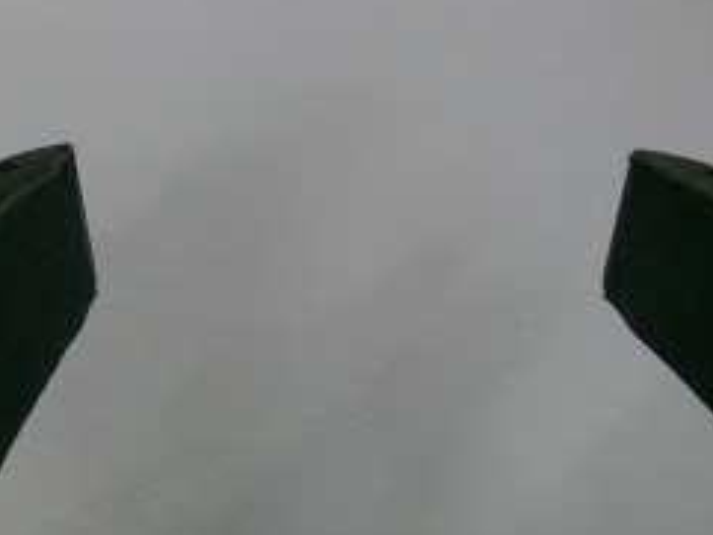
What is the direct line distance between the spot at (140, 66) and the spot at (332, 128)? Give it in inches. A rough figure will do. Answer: Somewhere around 3 inches.
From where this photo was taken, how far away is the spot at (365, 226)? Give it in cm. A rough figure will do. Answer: It's roughly 20 centimeters from the lens.
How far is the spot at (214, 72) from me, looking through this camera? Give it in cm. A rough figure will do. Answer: It's roughly 23 centimeters from the lens.
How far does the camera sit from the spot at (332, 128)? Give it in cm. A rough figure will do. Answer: Maybe 21 centimeters.
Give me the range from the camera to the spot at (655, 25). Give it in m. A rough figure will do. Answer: 0.23 meters from the camera.
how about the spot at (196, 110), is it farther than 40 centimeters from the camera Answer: no
